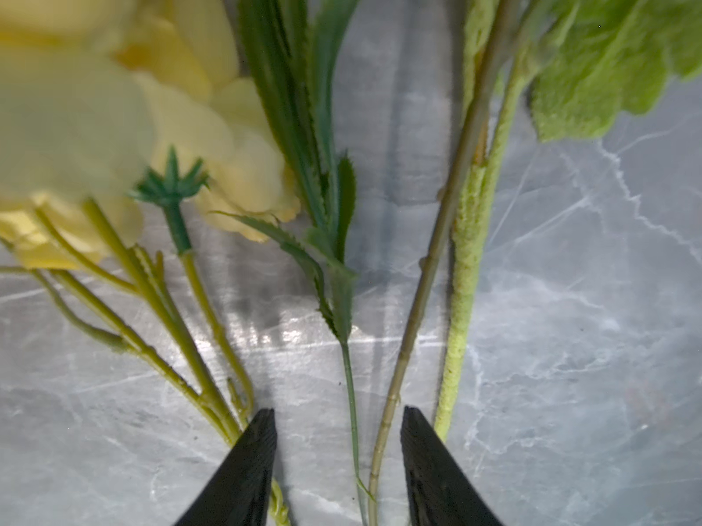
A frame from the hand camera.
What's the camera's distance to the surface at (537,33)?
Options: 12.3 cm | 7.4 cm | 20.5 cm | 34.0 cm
7.4 cm
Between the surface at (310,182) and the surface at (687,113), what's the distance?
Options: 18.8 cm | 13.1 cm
13.1 cm
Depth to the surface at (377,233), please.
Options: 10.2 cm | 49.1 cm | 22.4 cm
10.2 cm
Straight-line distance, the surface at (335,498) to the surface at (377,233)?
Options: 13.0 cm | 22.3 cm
13.0 cm
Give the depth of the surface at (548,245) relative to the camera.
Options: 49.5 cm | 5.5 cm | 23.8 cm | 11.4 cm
11.4 cm
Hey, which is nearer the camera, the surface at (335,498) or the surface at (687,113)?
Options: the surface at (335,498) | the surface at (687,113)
the surface at (687,113)
